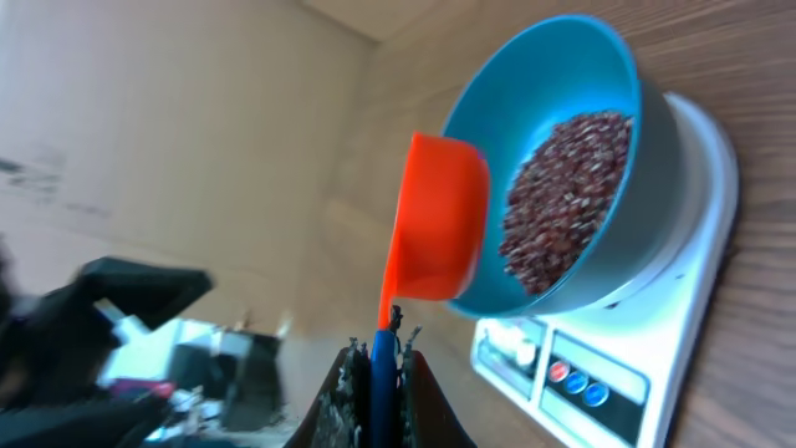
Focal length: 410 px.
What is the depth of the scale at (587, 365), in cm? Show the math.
Real span ≈ 18.2 cm
Edges: (538, 421), (738, 181)
Span in pixels = √((738 - 538)² + (421 - 181)²) = 312 px
Distance from the camera = focal length · real span / span in pixels = 410 · 18.2 / 312 = 23.9 cm
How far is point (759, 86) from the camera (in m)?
0.215
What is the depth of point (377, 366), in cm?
8.4
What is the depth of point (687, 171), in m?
0.191
